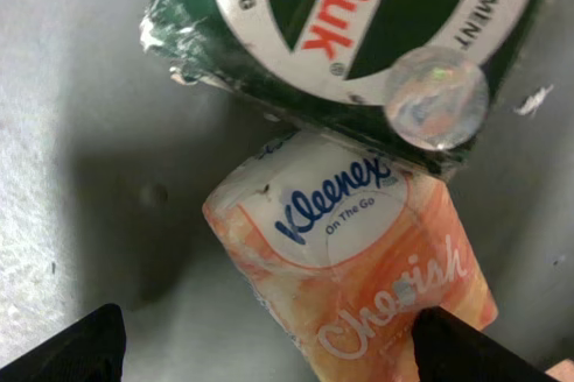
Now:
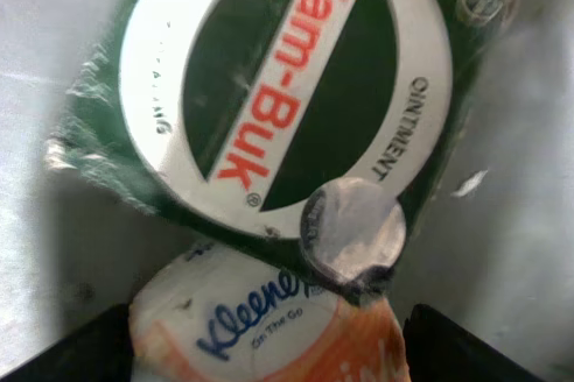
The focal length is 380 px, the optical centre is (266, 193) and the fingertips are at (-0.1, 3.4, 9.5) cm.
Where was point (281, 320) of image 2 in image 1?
[354, 209]
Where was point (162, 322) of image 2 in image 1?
[243, 204]
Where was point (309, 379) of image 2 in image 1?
[380, 267]
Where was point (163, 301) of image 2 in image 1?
[241, 190]
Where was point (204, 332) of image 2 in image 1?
[282, 215]
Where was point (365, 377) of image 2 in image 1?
[432, 270]
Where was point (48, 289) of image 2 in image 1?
[128, 189]
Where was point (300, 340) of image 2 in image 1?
[371, 229]
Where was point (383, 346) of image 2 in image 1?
[449, 242]
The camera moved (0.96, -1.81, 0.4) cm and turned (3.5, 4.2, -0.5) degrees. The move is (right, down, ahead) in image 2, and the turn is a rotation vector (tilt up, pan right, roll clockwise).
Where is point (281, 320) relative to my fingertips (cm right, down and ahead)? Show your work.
Match in image 1: (354, 209)
Lens distortion: small
Corrected for the turn = (354, 209) rotated by (-3.5, -4.2, 0.5) degrees = (325, 233)
Disparity in y = 233 - 320 = -87 px
Pixels from centre = 233 - 193 = 40 px
Depth = (focal length * move down - pixels from centre * move ahead) / disparity = (380 * (-1.81) - 40 * 0.4) / (-87) = (-687.8 - 16) / (-87) = -703.8 / (-87) = 8.1 cm
Right of the camera = (x - centre x) * depth / focal length = (281 - 266) * 8.1 / 380 = 0.3 cm
Down from the camera = (y - centre y) * depth / focal length = (320 - 193) * 8.1 / 380 = 2.7 cm
From the fingertips = (right, down, depth) - fingertips = (0.3, 2.7, 8.1) - (-0.1, 3.4, 9.5) = (0.4, -0.7, -1.4) cm
Between the fingers? maybe
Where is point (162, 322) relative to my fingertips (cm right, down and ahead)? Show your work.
Match in image 1: (243, 204)
Lens distortion: small
Corrected for the turn = (243, 204) rotated by (-3.5, -4.2, 0.5) degrees = (215, 227)
Disparity in y = 227 - 322 = -95 px
Pixels from centre = 227 - 193 = 34 px
Depth = (focal length * move down - pixels from centre * move ahead) / disparity = (380 * (-1.81) - 34 * 0.4) / (-95) = (-687.8 - 13.6) / (-95) = -701.4 / (-95) = 7.4 cm
Right of the camera = (x - centre x) * depth / focal length = (162 - 266) * 7.4 / 380 = -2.0 cm
Down from the camera = (y - centre y) * depth / focal length = (322 - 193) * 7.4 / 380 = 2.5 cm
From the fingertips = (right, down, depth) - fingertips = (-2.0, 2.5, 7.4) - (-0.1, 3.4, 9.5) = (-1.9, -0.9, -2.1) cm
Between the fingers? maybe
